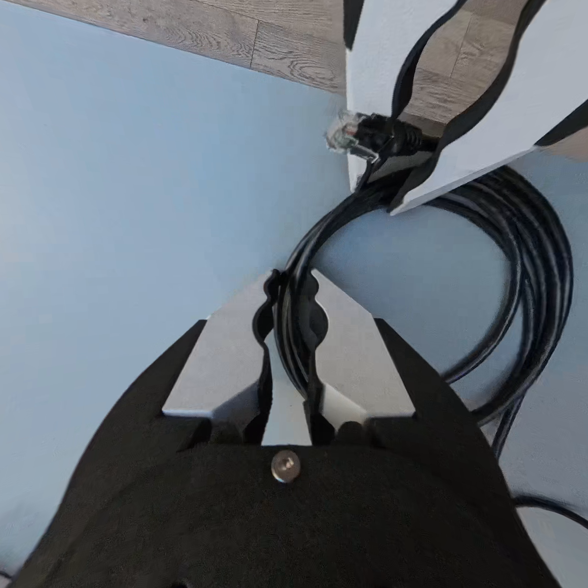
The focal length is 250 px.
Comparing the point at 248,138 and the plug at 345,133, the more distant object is the point at 248,138.
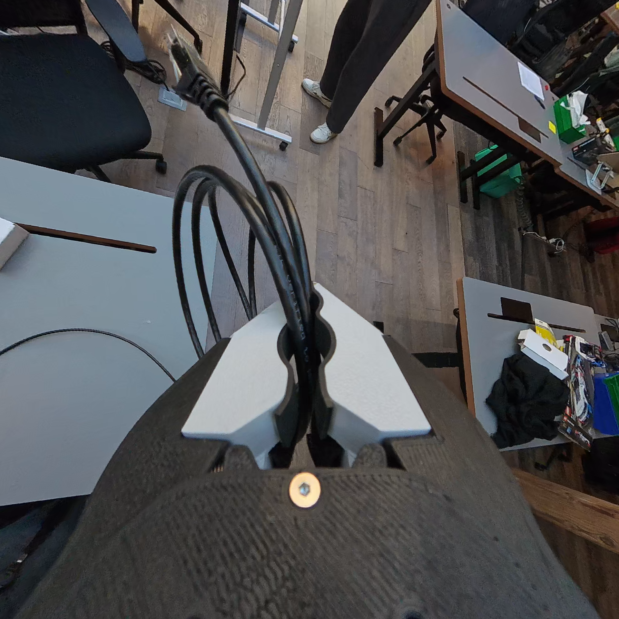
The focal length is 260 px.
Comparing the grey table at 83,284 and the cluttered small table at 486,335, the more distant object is the cluttered small table.
